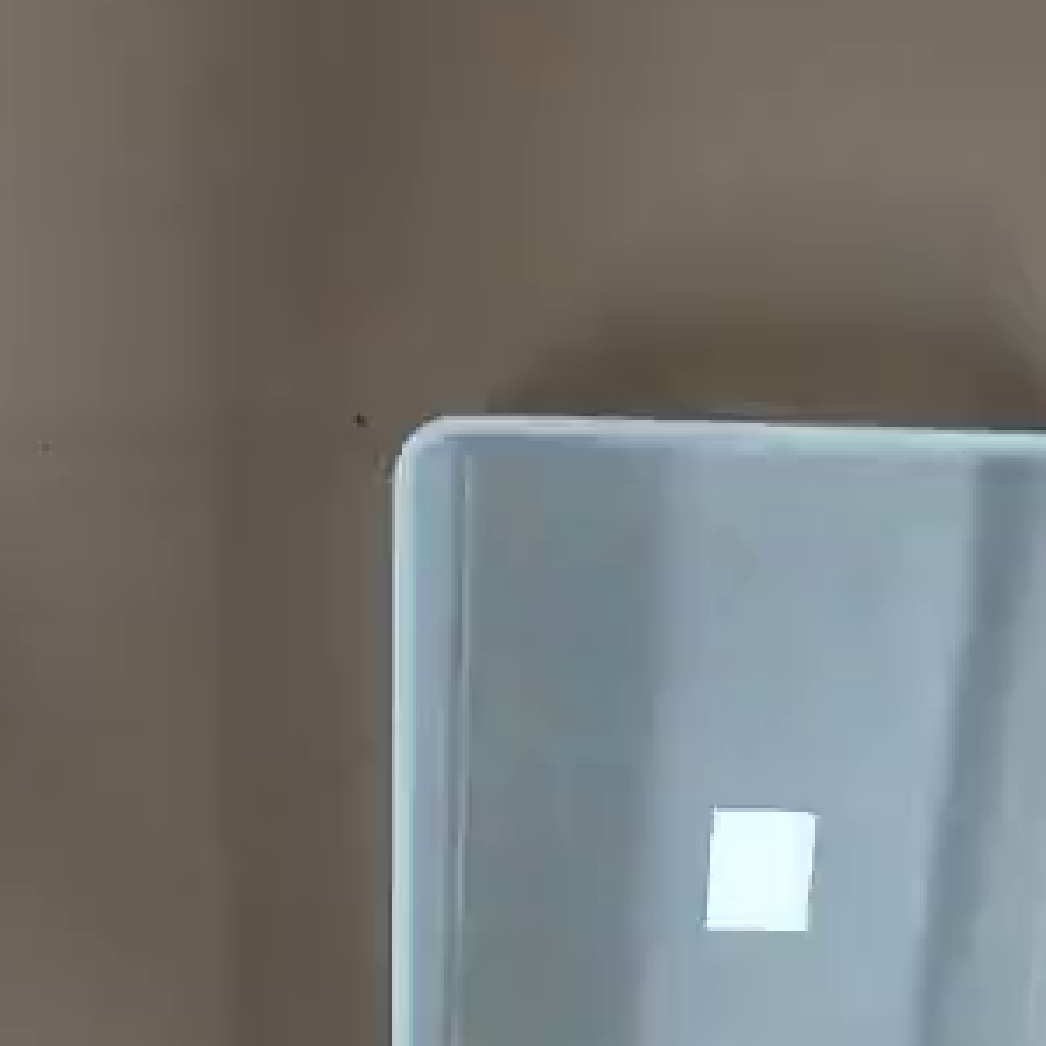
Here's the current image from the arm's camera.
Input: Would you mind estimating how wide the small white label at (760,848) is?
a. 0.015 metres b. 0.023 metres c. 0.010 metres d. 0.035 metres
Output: d
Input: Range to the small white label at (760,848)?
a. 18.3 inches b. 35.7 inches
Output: a
